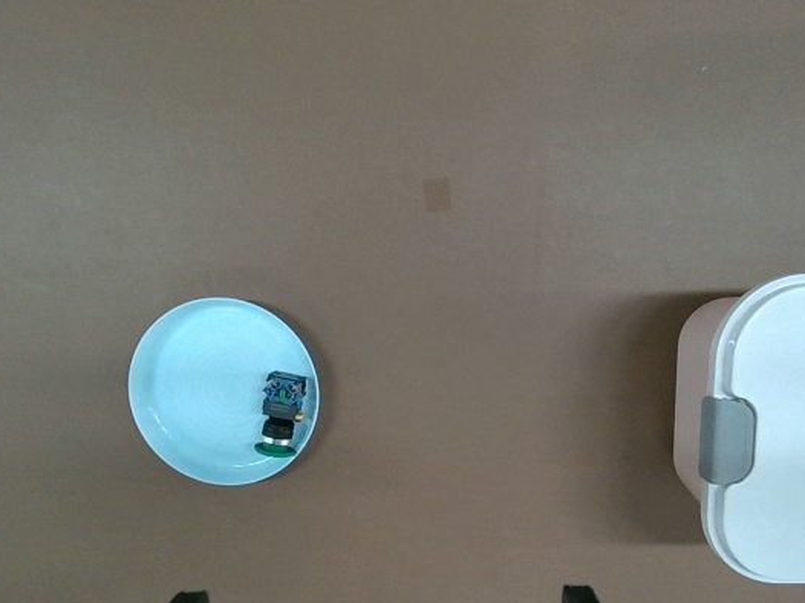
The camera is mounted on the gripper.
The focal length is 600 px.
**Question:** To get the plate seen at <195, 383> to the horizontal middle of the wrist-camera image, which way does it need to be moved sideways?
**Answer:** right

**Question:** Is the plate seen at <195, 383> narrow enough to grasp if the fingers open to 8 cm? (Y/N)
**Answer:** N

